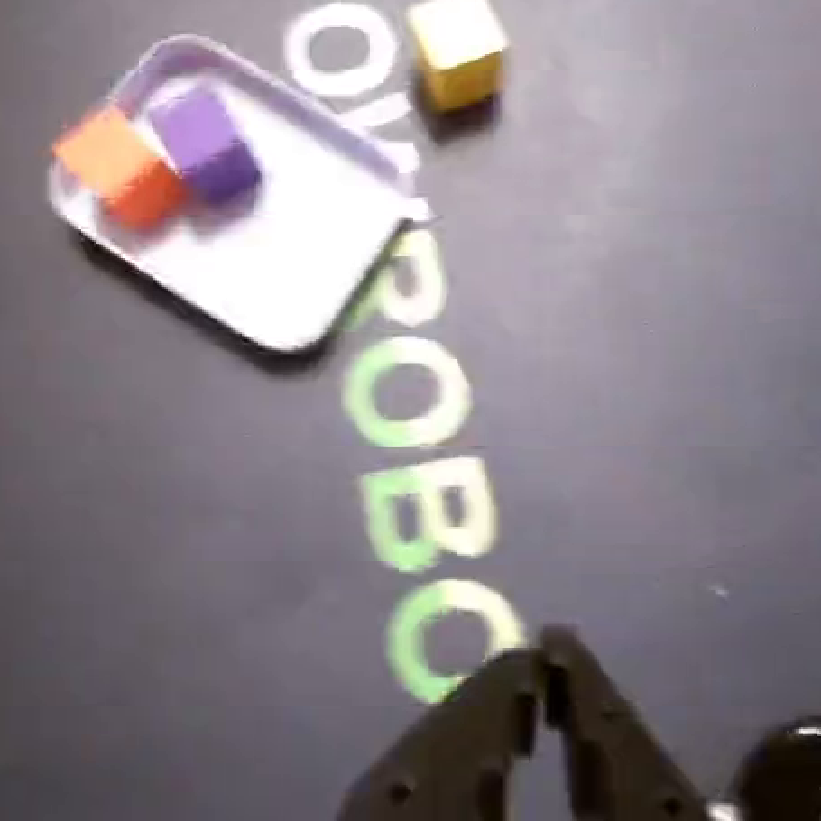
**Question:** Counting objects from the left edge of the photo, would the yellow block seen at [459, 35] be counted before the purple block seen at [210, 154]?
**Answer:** no

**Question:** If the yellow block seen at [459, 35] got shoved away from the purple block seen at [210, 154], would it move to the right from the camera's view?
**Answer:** yes

